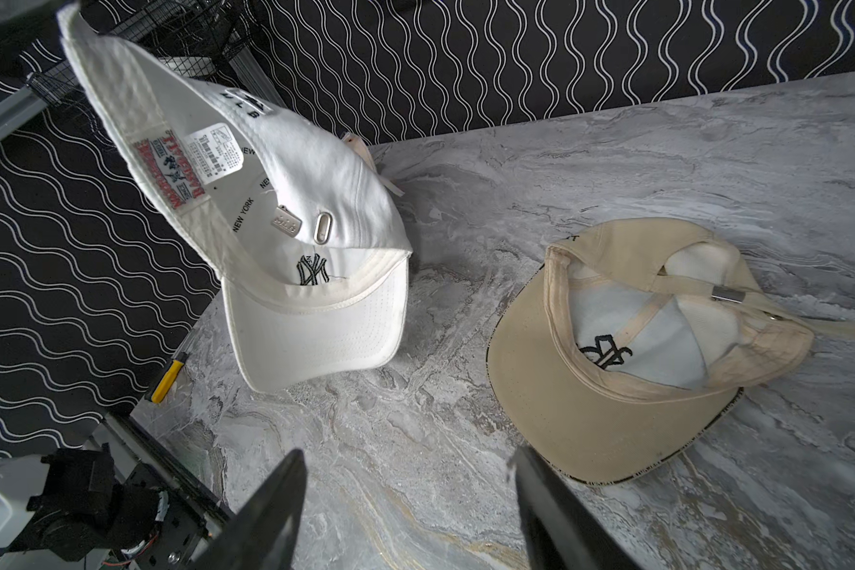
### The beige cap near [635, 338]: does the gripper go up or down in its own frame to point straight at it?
down

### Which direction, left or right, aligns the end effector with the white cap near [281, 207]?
left

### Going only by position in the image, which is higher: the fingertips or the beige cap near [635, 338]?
the beige cap near [635, 338]

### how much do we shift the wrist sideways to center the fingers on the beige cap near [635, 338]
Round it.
right 23 cm

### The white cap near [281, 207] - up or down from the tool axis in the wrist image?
up

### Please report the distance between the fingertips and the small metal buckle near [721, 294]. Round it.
34 cm

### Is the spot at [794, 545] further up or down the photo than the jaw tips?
down

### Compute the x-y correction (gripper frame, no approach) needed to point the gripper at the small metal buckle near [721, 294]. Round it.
right 28 cm; down 5 cm

